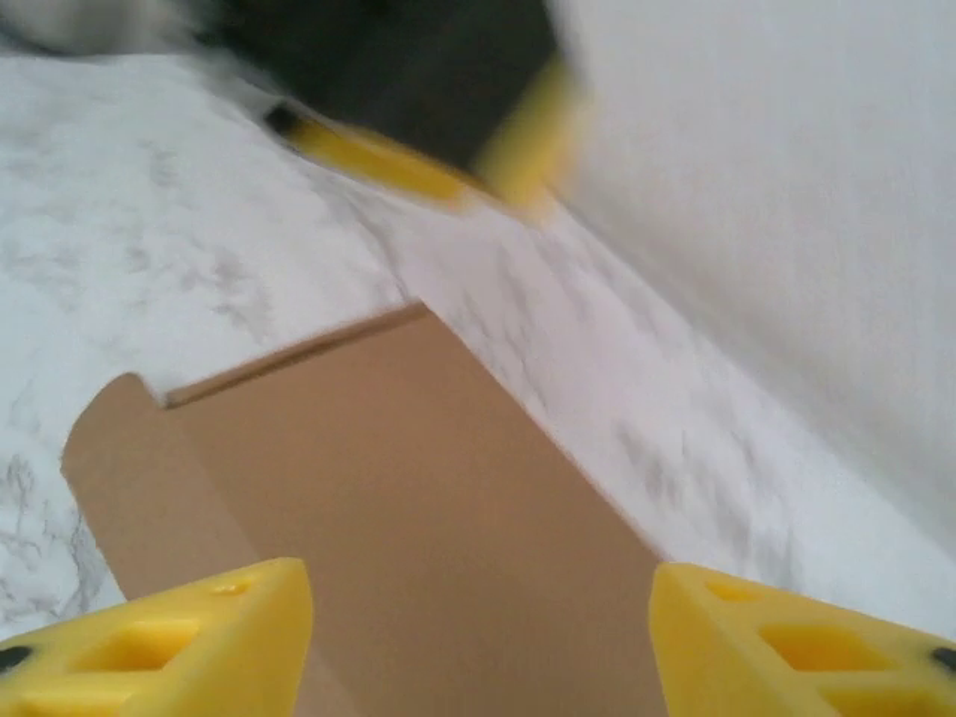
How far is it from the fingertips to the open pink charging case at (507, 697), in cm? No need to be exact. There isn't an open pink charging case in this view.
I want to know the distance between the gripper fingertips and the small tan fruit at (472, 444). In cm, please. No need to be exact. I don't see any small tan fruit in this image.
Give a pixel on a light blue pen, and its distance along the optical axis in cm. I don't see any light blue pen in this image.
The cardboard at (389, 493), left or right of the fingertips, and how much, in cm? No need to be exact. 4 cm left
